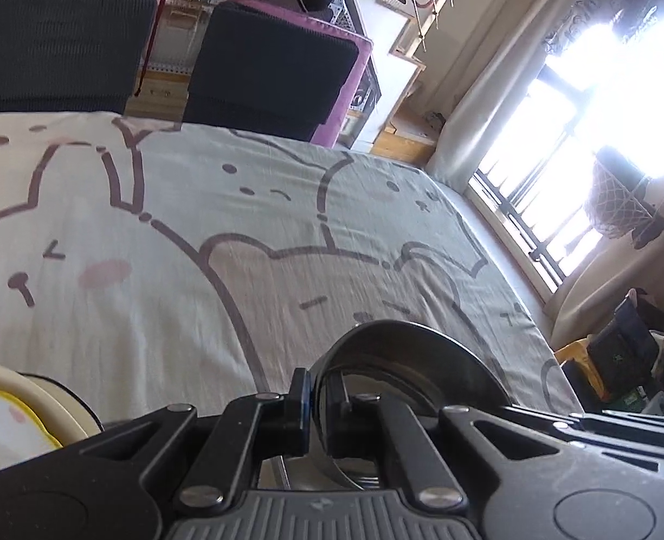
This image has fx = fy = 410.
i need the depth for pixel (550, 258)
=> 2.37m
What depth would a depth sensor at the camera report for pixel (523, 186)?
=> 2.60m
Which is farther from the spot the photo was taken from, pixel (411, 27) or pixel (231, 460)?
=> Pixel (411, 27)
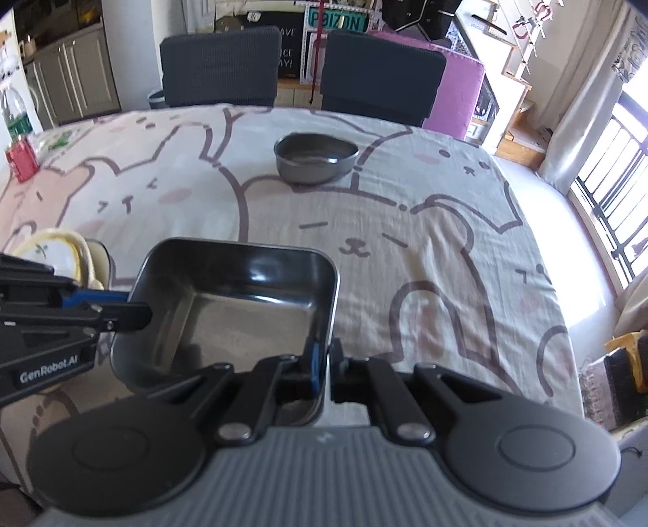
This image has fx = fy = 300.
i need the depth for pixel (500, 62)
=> 1.39m
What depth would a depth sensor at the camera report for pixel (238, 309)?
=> 0.21m
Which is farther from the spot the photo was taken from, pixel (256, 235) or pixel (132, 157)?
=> Pixel (132, 157)
